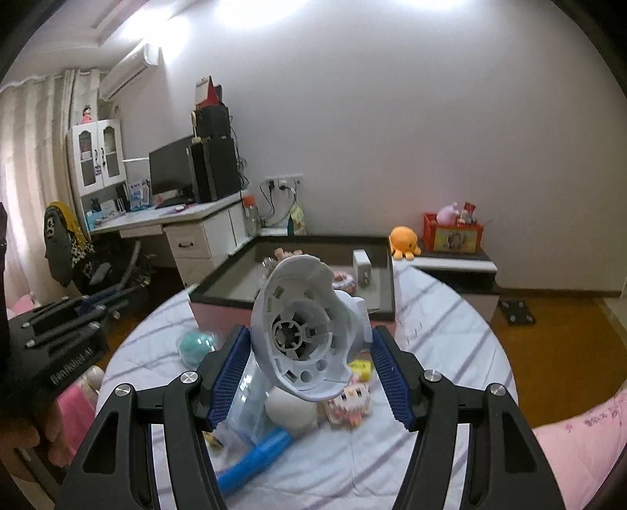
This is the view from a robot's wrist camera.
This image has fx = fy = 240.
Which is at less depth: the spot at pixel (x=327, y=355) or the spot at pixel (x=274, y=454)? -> spot at pixel (x=327, y=355)
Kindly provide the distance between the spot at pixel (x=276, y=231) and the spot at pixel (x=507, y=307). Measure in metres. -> 1.638
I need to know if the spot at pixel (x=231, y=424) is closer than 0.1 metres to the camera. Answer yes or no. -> no
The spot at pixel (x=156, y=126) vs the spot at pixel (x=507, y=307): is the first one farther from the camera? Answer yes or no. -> yes
